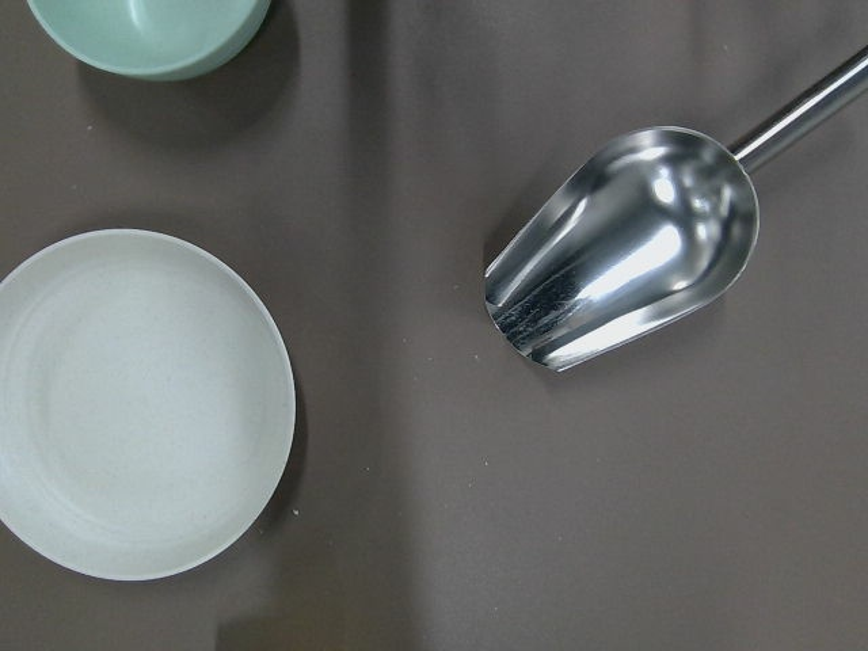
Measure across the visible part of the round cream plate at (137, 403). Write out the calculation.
True size ≈ 20.3 cm
Opposite edges: (148, 232), (148, 579)
Size in the image = 579 - 232 = 347 px
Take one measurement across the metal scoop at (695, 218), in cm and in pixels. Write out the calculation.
True size ≈ 9.2 cm
Opposite edges: (652, 127), (728, 286)
Size in the image = √((728 - 652)² + (286 - 127)²) = 176 px
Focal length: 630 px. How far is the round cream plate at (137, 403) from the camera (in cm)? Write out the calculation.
Distance = focal length × true size / size in the image = 630 × 20.3 / 347 = 36.9 cm
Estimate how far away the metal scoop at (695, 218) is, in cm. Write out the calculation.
Distance = focal length × true size / size in the image = 630 × 9.2 / 176 = 32.9 cm
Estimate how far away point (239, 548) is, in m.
0.377
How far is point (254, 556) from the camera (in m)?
0.377
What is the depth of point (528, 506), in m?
0.368
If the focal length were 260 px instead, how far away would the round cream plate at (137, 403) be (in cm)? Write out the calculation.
Distance = focal length × true size / size in the image = 260 × 20.3 / 347 = 15.2 cm
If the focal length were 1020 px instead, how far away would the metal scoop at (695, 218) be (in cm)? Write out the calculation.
Distance = focal length × true size / size in the image = 1020 × 9.2 / 176 = 53.3 cm
